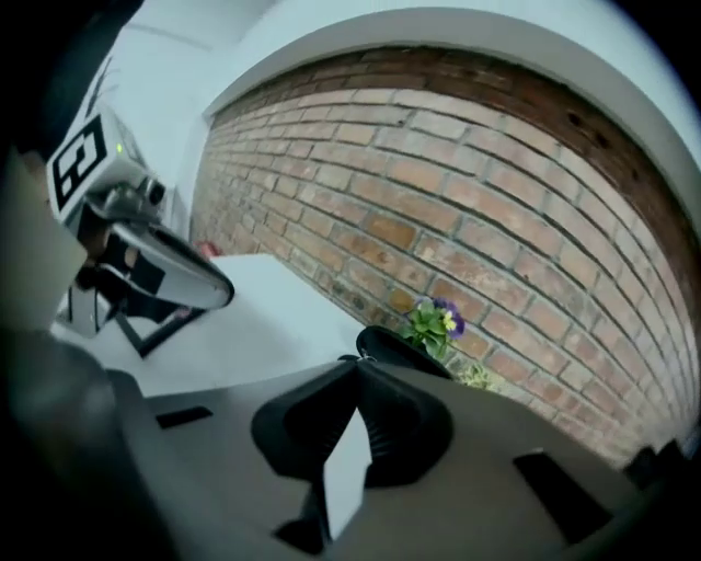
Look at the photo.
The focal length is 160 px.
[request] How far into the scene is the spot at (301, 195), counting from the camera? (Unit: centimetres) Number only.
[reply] 42.5
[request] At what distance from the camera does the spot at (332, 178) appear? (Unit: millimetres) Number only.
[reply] 369
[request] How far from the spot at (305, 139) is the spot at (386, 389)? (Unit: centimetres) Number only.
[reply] 59.0
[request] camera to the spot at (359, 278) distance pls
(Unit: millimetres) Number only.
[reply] 372
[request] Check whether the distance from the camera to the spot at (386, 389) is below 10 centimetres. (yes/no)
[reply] Yes
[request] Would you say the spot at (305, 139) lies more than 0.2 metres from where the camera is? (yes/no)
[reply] Yes
